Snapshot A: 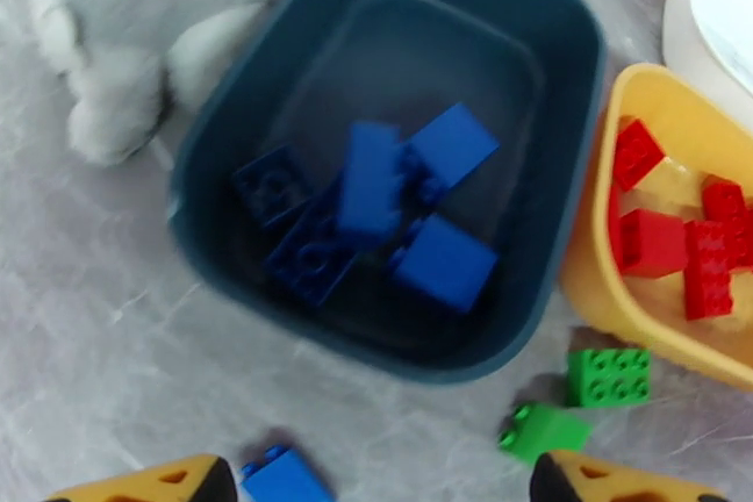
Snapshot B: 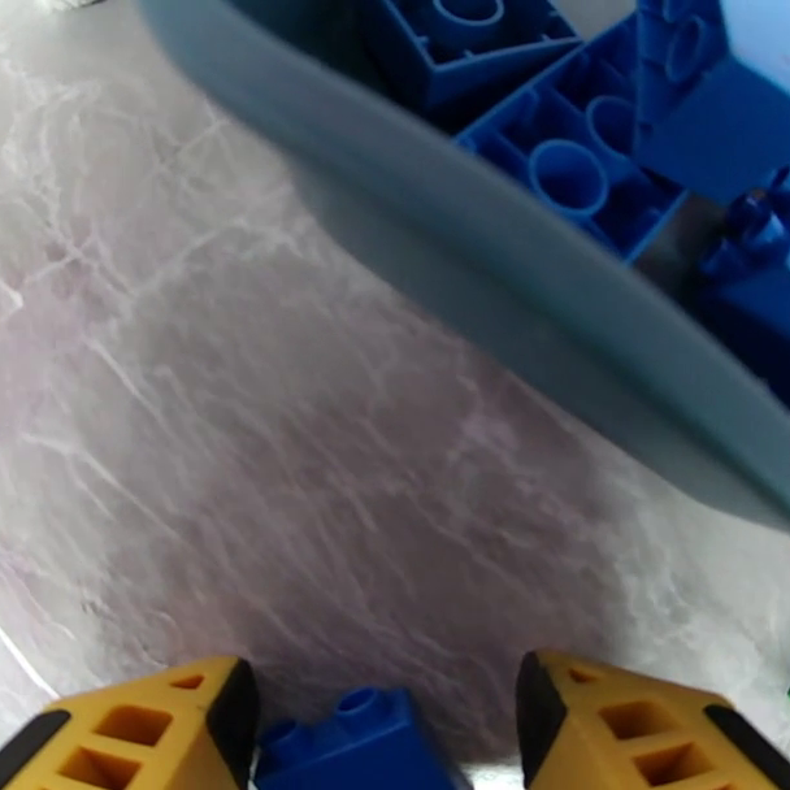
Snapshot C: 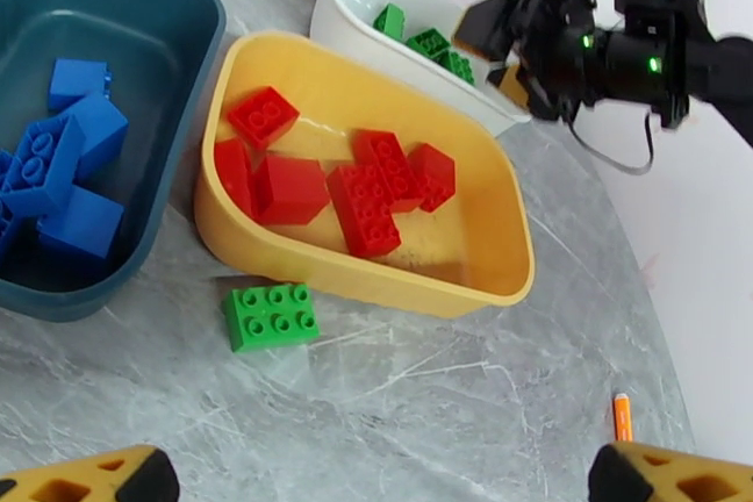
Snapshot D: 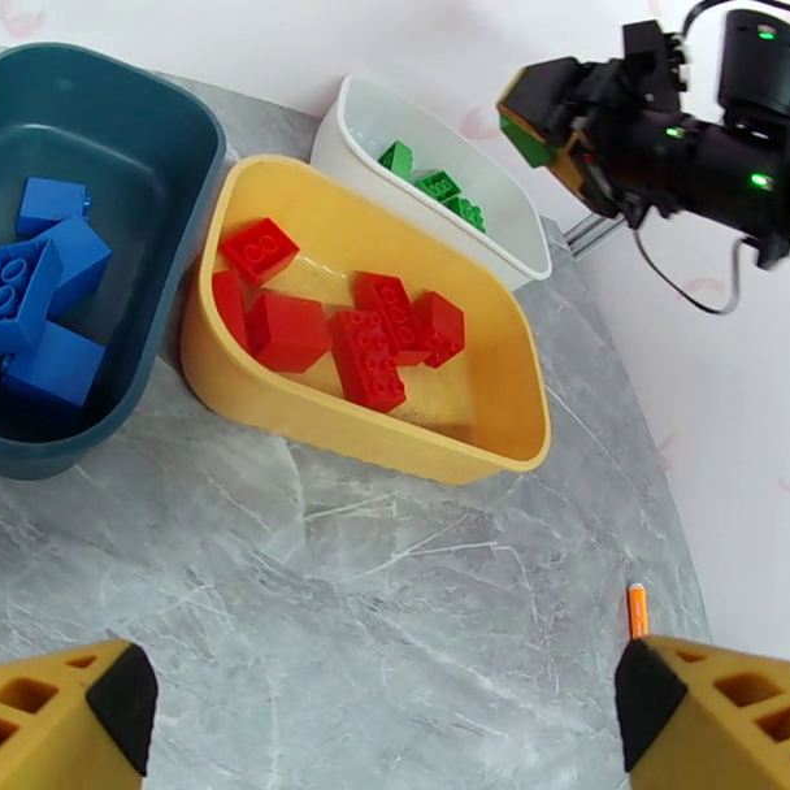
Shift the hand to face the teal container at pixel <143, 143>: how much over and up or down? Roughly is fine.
left by 16 centimetres / up by 10 centimetres
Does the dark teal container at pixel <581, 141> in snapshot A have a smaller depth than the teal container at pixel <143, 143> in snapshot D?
yes
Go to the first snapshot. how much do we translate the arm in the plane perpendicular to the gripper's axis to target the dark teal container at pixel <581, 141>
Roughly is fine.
right by 9 centimetres / up by 3 centimetres
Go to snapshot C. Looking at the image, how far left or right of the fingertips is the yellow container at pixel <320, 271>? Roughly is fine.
left by 4 centimetres
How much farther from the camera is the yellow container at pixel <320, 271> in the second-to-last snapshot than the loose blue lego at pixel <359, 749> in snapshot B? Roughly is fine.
19 centimetres
